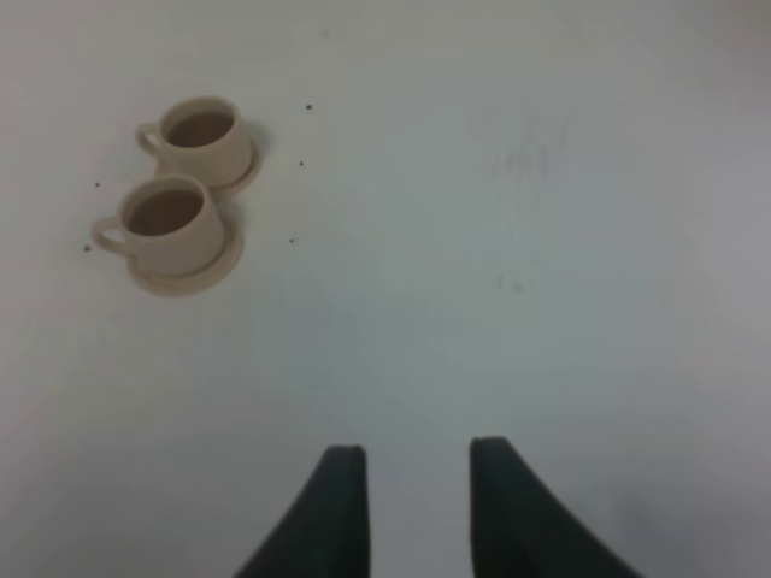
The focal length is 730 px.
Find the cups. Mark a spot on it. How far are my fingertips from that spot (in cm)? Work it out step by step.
Where the fingertips would meet: pixel (403, 472), depth: about 12.0 cm
Cups: pixel (169, 214), depth: about 46.0 cm
Ahead = object depth - fingertip depth = 46.0 - 12.0 = 34.0 cm
Right of the fingertips: about -13.9 cm
Down from the fingertips: about -7.7 cm
Straight-line distance = sqrt(ahead^2 + right^2 + down^2) = sqrt(34.0^2 + (-13.9)^2 + (-7.7)^2) = 37.5 cm
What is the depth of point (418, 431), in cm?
38.4
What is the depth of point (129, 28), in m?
0.61
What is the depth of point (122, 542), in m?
0.09
